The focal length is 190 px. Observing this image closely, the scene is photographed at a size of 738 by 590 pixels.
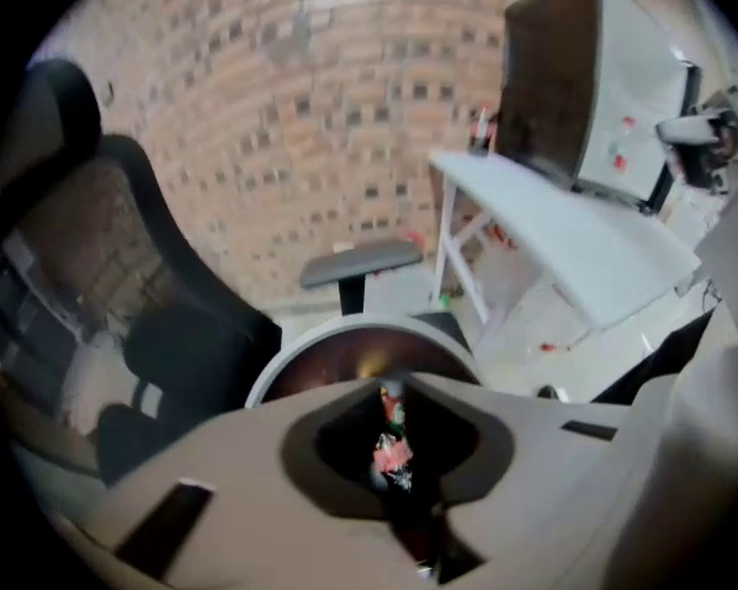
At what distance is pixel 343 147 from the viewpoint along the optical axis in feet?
1.49

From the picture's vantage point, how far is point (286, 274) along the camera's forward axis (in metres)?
0.83

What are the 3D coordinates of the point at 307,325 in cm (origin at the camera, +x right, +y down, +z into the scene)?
(-34.3, 17.2, 101.4)

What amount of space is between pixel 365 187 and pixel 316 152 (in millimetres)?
191

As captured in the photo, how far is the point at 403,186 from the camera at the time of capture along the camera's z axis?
0.55 metres

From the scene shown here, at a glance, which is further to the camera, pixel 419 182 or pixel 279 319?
pixel 279 319

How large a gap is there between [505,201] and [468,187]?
0.08 meters

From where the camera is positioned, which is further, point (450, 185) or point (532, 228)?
point (450, 185)

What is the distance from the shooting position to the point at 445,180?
0.44m

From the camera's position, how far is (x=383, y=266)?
1.101ft

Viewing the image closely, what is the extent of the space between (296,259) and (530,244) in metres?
0.79

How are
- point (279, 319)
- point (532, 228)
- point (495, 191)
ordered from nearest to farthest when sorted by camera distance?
point (532, 228)
point (495, 191)
point (279, 319)

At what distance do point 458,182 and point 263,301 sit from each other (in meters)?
1.05

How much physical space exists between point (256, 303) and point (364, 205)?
81.3cm

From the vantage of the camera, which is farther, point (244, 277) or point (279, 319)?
point (279, 319)

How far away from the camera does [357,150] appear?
0.46 meters

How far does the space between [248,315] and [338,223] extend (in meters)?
0.46

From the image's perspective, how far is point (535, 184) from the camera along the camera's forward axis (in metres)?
0.26

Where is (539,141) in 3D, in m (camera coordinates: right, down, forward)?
(0.378, -0.349, 0.233)

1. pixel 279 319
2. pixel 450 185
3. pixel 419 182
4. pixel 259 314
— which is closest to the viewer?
pixel 259 314

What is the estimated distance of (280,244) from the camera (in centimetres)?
71.1

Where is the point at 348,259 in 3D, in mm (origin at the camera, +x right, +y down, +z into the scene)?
(-41, -69, 355)

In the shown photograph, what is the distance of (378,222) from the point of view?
0.65m
